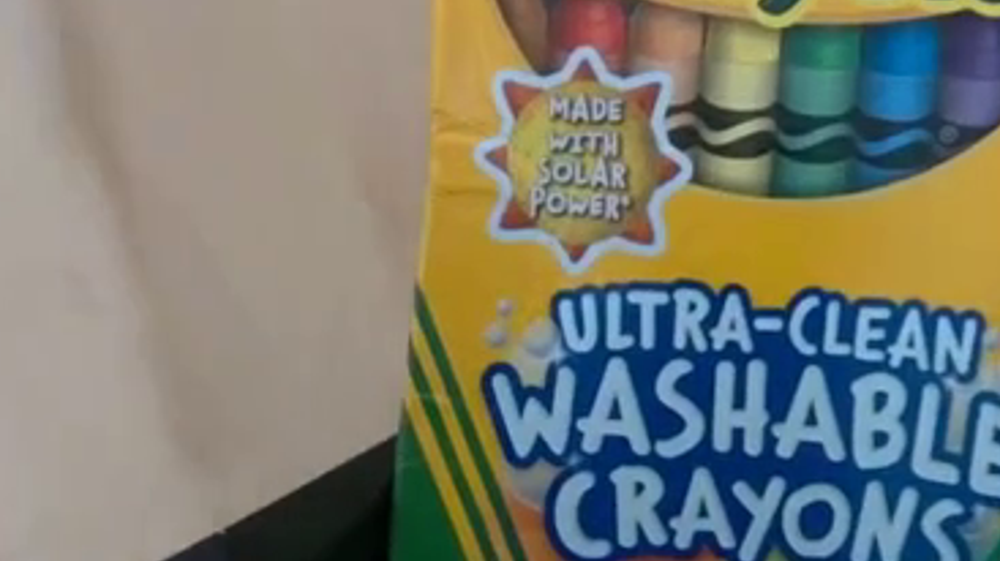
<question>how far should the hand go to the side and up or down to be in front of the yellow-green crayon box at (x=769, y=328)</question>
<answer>The end effector points straight at the yellow-green crayon box at (x=769, y=328) after shifting 0.2 cm to the right and 2.5 cm up.</answer>
